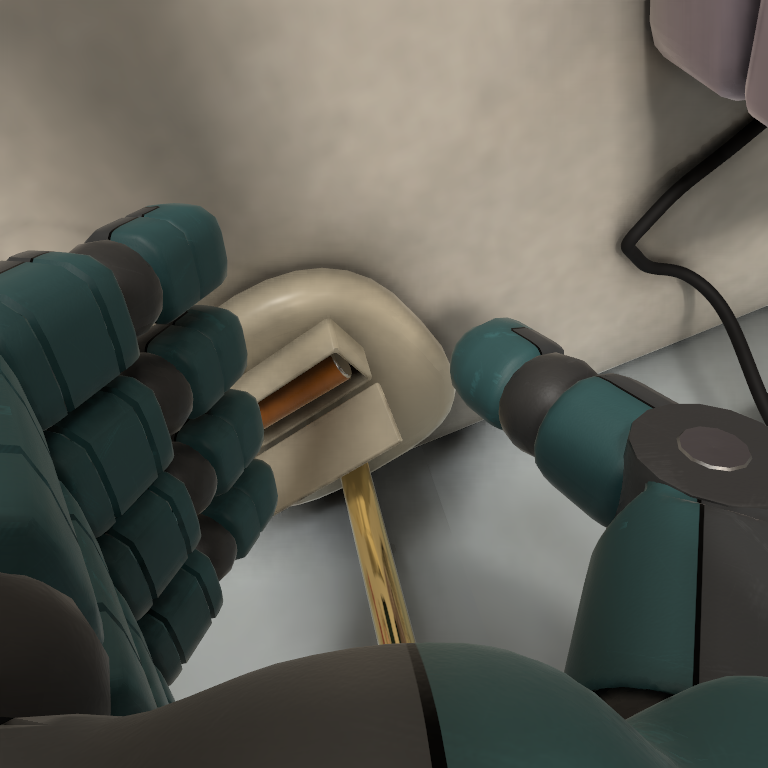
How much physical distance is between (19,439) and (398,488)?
0.29 meters

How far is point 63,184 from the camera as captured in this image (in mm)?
184

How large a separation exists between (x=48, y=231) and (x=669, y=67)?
226 millimetres

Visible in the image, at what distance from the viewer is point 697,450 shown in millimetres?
112

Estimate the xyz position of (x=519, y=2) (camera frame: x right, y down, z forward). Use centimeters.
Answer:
(4.2, -11.8, 17.6)

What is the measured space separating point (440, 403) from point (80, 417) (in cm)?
19.5

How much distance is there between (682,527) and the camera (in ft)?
0.31

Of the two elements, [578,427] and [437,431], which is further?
[437,431]

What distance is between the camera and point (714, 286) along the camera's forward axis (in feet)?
1.00

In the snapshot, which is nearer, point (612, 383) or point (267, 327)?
point (612, 383)

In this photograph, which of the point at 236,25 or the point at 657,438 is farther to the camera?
the point at 236,25

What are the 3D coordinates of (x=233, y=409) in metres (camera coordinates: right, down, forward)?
(-0.044, 0.007, 0.167)

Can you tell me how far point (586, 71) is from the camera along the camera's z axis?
19.8cm

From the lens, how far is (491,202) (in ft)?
0.75

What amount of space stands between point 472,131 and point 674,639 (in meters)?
0.18

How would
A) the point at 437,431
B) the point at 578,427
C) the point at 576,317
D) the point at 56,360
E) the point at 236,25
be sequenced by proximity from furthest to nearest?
the point at 437,431 → the point at 576,317 → the point at 236,25 → the point at 578,427 → the point at 56,360

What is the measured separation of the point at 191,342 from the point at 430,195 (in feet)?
0.39

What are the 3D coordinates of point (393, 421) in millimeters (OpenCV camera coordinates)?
(4, 15, 221)

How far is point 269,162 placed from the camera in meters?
0.20

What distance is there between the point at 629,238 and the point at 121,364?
21.9 centimetres

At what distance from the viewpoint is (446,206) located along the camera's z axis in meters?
0.23

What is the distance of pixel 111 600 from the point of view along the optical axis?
3.37 inches

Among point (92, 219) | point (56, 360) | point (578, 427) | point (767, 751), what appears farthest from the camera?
point (92, 219)
